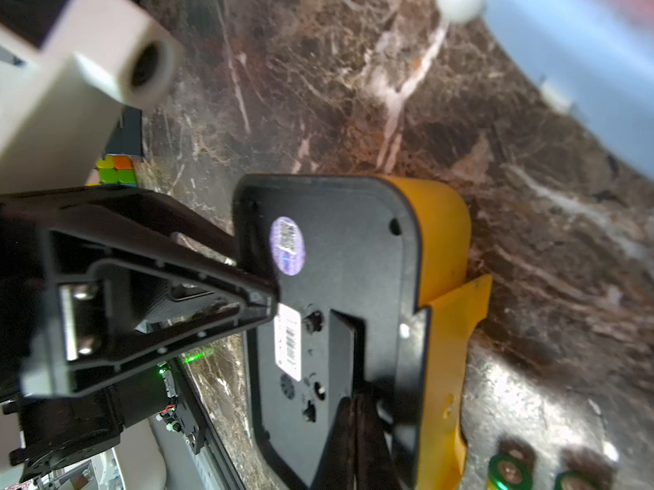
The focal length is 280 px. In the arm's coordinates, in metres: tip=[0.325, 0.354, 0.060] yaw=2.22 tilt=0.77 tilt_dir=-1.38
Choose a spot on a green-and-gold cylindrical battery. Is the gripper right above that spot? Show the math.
Green-and-gold cylindrical battery: at (507, 473)
Going straight down, the gripper lands at: (414, 359)
Error right in the picture ≈ 0.042 m
Error up in the picture ≈ -0.023 m
Picture right, in the arm's axes = (cos(yaw), sin(yaw)) = (cos(2.22), sin(2.22)) = (-0.605, 0.797)
Picture up, in the arm's axes = (-sin(yaw), cos(yaw)) = (-0.797, -0.605)
Move = error right · picture right + error up · picture up = 0.042 · (-0.605, 0.797) + (-0.023) · (-0.797, -0.605) = (-0.007, 0.047) m
New position = tip + move = (0.325, 0.354) + (-0.007, 0.047) = (0.318, 0.401) m
Distance to move = √((-0.007)² + 0.047²) = 0.048 m
Lined up (within 0.02 m)? 0.048 ≥ 0.02, so no
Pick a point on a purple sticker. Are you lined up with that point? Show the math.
Purple sticker: at (286, 240)
Going straight down, the gripper lands at: (414, 359)
Error right in the picture ≈ -0.039 m
Error up in the picture ≈ 0.051 m
Picture right, in the arm's axes = (cos(yaw), sin(yaw)) = (cos(2.22), sin(2.22)) = (-0.605, 0.797)
Picture up, in the arm's axes = (-sin(yaw), cos(yaw)) = (-0.797, -0.605)
Move = error right · picture right + error up · picture up = -0.039 · (-0.605, 0.797) + 0.051 · (-0.797, -0.605) = (-0.017, -0.062) m
New position = tip + move = (0.325, 0.354) + (-0.017, -0.062) = (0.308, 0.292) m
Distance to move = √((-0.017)² + (-0.062)²) = 0.064 m
Lined up (within 0.02 m)? 0.064 ≥ 0.02, so no
